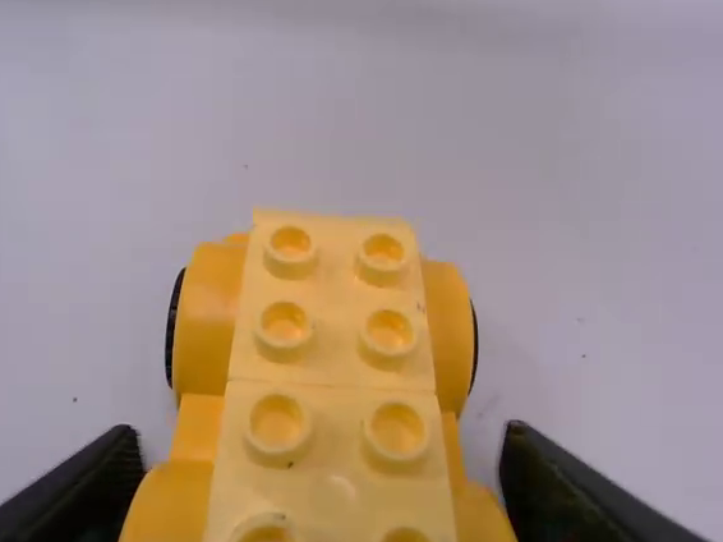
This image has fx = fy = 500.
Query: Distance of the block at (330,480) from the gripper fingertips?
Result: ~3.2cm
